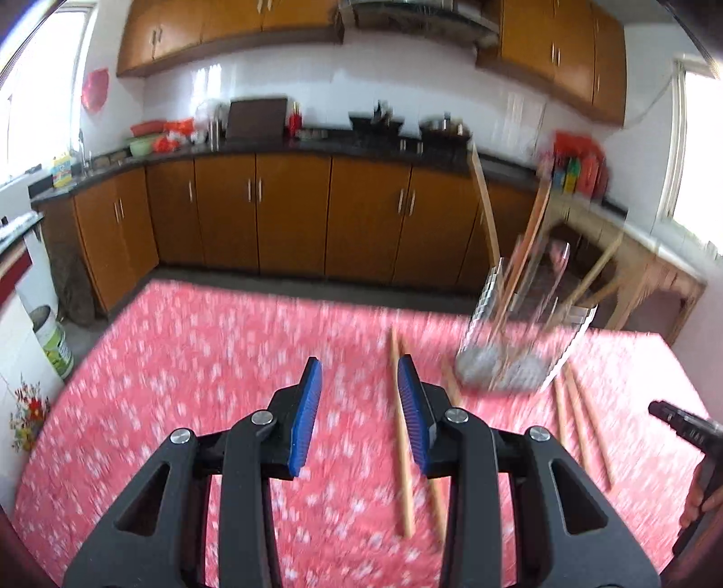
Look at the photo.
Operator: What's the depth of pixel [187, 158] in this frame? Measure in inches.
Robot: Pixel [187, 158] sits about 45.0 in away.
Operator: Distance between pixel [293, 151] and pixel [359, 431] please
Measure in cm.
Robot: I get 125.3 cm.
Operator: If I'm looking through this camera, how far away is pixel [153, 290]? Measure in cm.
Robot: I'd estimate 37.0 cm.
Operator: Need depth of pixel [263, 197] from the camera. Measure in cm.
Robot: 128.5 cm.
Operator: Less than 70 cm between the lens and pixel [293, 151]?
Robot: Nope
